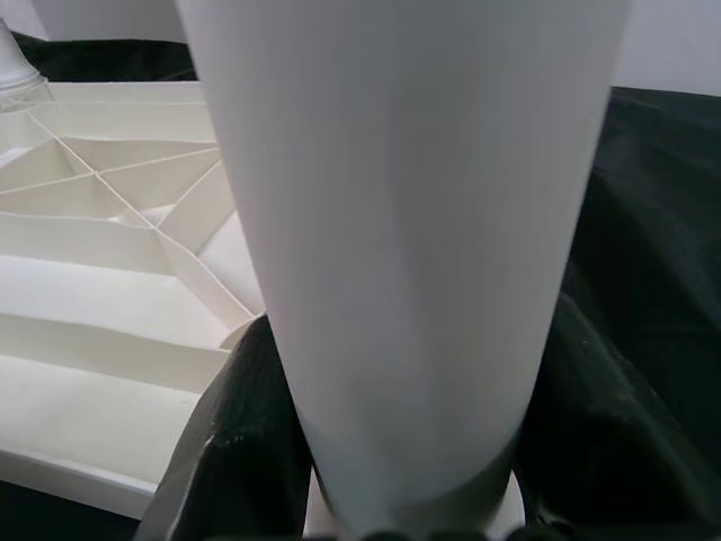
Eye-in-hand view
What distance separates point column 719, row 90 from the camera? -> Approx. 383 mm.
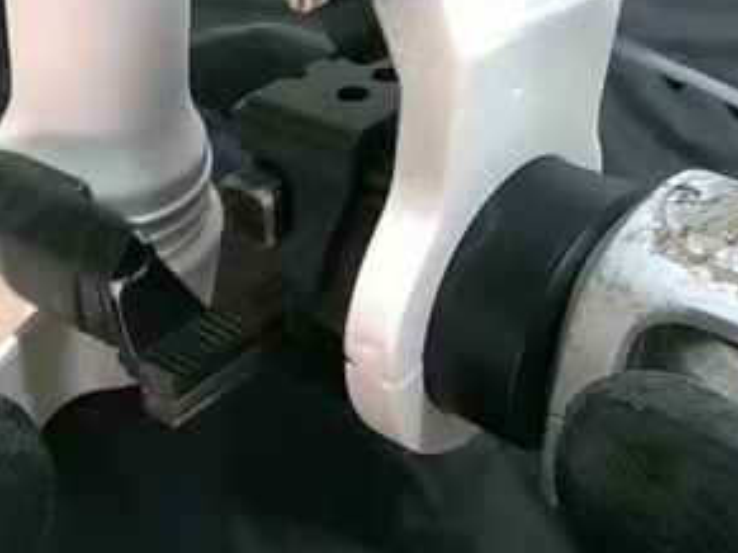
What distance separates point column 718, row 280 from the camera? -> Approx. 146 mm.
